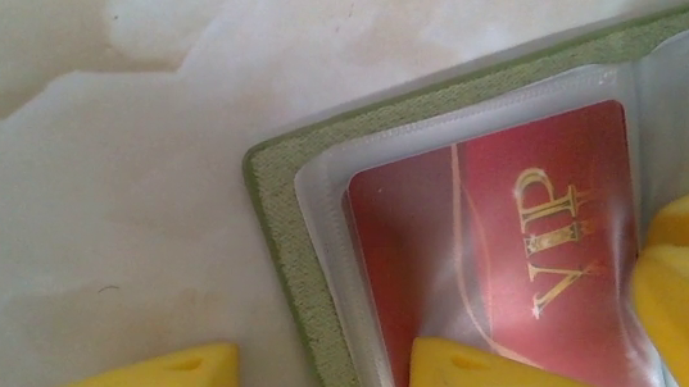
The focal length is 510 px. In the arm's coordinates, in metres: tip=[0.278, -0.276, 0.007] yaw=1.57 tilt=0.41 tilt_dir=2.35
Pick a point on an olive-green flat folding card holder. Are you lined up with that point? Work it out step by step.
Olive-green flat folding card holder: at (289, 241)
Spot straight below the gripper: (321, 352)
Gap right in the picture ≈ -0.006 m
Gap up in the picture ≈ 0.023 m
Picture right, in the arm's axes = (cos(yaw), sin(yaw)) = (cos(1.57), sin(1.57)) = (0.001, 1.000)
Picture up, in the arm's axes = (-sin(yaw), cos(yaw)) = (-1.000, 0.001)
Move = gap right × picture right + gap up × picture up = -0.006 × (0.001, 1.000) + 0.023 × (-1.000, 0.001) = (-0.023, -0.006) m
Target = tip + move = (0.278, -0.276) + (-0.023, -0.006) = (0.255, -0.282) m
Length of the move = √((-0.023)² + (-0.006)²) = 0.024 m
Lined up (within 0.02 m)? 0.024 ≥ 0.02, so no
